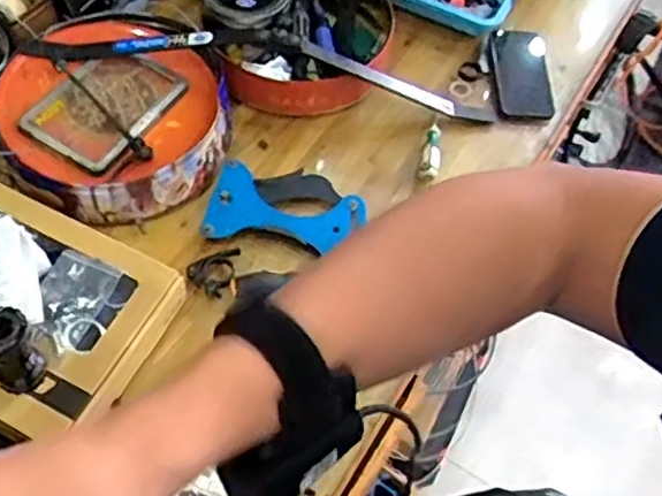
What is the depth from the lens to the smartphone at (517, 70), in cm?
110.3
